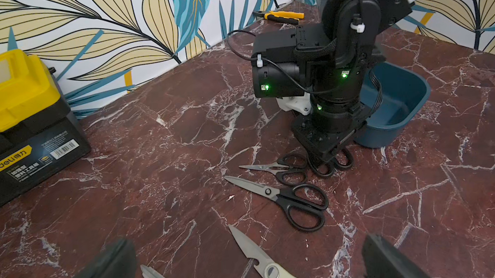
The Euclidean distance from the gripper fingertips to the black scissors near (285, 169) is 32.0 cm.
